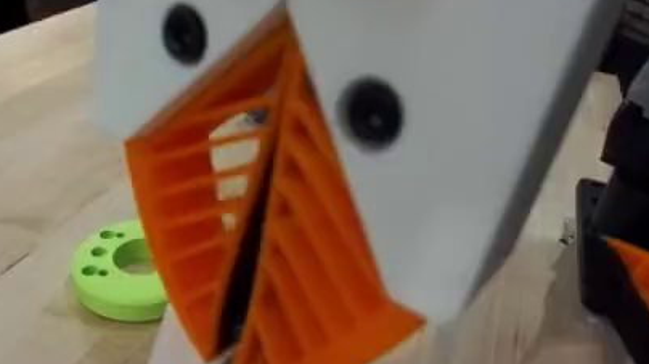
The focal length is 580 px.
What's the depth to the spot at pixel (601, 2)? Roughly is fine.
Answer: 8 centimeters
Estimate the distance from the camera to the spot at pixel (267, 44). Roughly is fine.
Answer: 12 centimeters
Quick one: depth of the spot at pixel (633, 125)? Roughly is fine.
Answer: 43 centimeters
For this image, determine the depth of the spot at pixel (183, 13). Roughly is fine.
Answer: 12 centimeters
